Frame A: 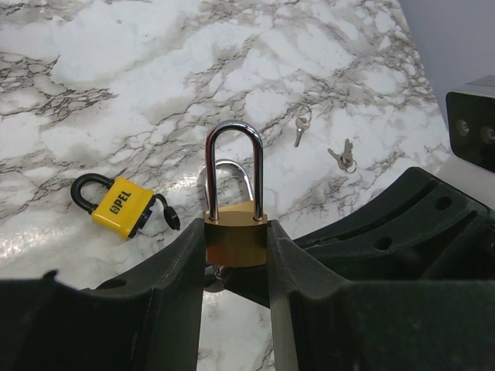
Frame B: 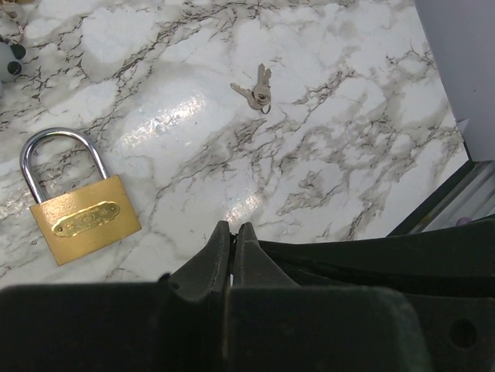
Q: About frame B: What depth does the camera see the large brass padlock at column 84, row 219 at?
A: 23.4 centimetres
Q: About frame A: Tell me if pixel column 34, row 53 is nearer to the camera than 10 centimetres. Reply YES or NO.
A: NO
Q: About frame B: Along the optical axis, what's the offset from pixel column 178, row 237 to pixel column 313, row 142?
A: 6.4 centimetres
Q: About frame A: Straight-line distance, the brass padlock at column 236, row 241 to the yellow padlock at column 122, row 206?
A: 15.3 centimetres
